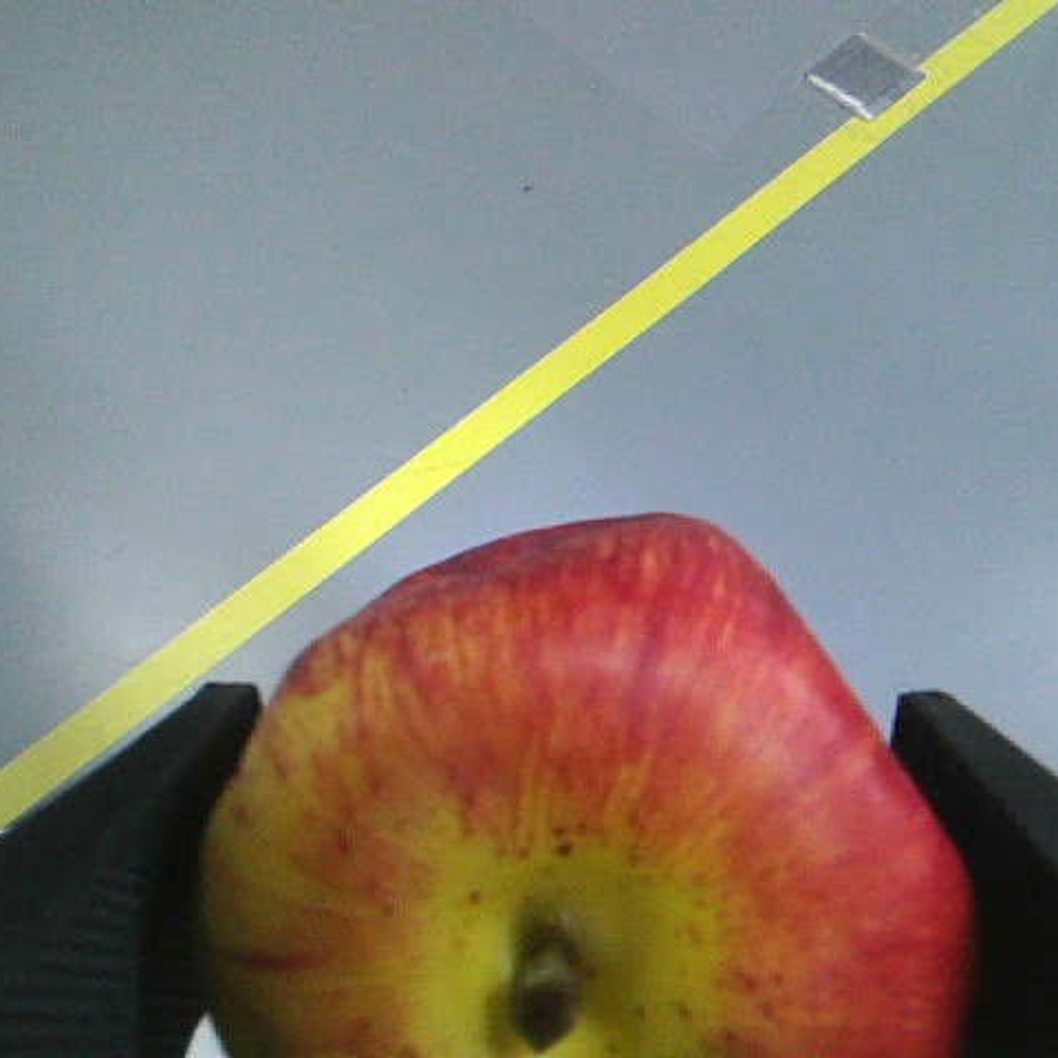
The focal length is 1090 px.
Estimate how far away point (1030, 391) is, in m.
1.25
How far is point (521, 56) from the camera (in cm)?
151.8
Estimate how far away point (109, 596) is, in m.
1.19
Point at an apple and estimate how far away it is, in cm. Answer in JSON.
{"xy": [569, 803], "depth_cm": 9.2}
